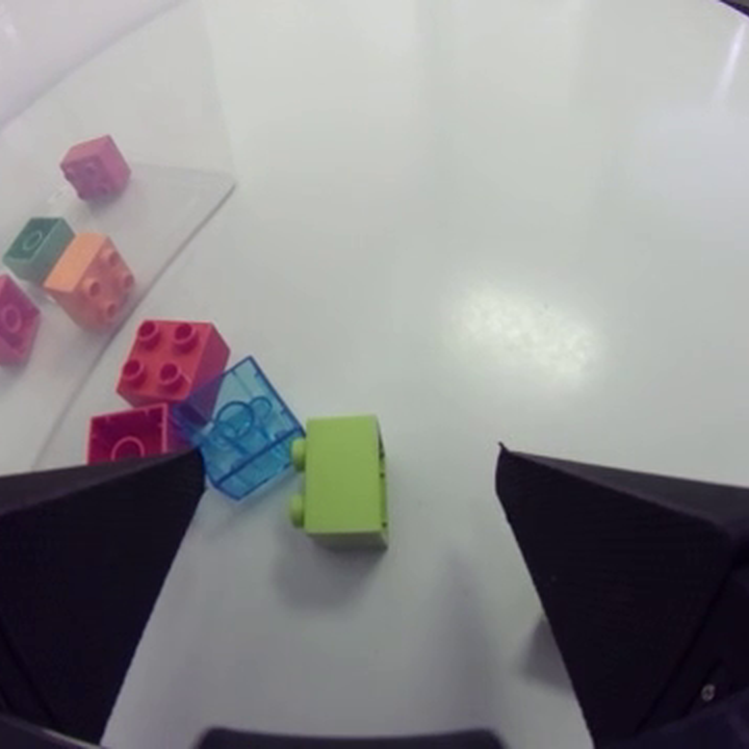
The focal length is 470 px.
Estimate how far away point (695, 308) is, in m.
0.158
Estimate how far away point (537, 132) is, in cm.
23.0
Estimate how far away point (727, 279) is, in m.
0.163
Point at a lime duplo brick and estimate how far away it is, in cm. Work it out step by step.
Location: (342, 489)
Opposite edges: (302, 481), (385, 481)
Span in the image = 385 − 302 = 83 px
True span ≈ 2.1 cm
Distance from the camera = focal length × true span / span in the image = 470 × 2.1 / 83 = 11.9 cm
